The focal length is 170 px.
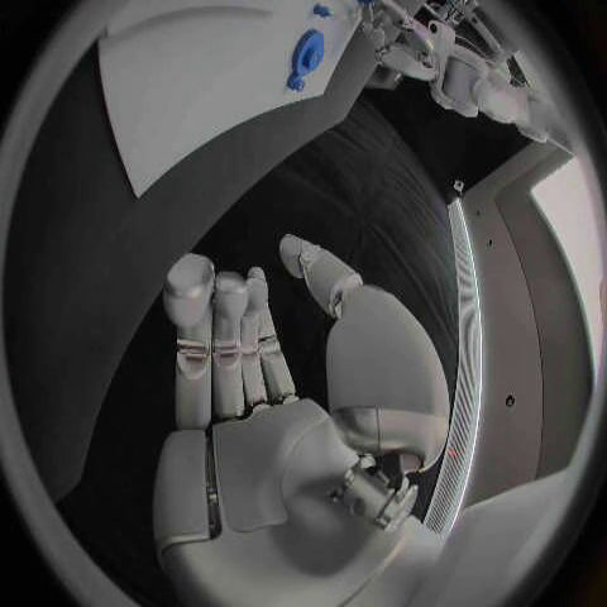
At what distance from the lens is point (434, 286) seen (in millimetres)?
1111

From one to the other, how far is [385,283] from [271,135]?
2.850 ft

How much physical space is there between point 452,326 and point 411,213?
86.5 cm

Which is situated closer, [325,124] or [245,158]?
[245,158]

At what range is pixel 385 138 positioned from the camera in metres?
1.26

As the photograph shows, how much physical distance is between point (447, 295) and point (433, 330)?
0.43 meters

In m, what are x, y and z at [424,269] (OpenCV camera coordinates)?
(0.959, -0.202, 1.093)

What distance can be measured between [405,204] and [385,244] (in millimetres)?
515

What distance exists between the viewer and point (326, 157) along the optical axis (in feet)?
3.15

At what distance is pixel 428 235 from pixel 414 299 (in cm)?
62.2

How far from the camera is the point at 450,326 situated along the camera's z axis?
112.2 cm

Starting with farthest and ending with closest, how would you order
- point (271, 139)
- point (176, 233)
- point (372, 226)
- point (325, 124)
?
point (372, 226)
point (325, 124)
point (271, 139)
point (176, 233)

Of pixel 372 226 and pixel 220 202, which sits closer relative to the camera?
pixel 220 202

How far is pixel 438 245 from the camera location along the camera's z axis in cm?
124.7

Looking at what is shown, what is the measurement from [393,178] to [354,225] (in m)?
0.71

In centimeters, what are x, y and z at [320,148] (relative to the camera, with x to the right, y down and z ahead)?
(14.5, -82.4, 95.8)

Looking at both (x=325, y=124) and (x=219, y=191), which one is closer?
(x=219, y=191)

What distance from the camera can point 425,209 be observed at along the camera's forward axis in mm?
1266

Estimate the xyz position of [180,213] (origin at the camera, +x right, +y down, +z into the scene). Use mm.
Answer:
(-164, -99, 190)

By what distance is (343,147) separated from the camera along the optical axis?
1.03 m

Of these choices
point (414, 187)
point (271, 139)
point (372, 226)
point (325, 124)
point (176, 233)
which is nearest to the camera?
point (176, 233)

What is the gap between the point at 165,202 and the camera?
0.15 meters

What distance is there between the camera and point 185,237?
0.23 meters
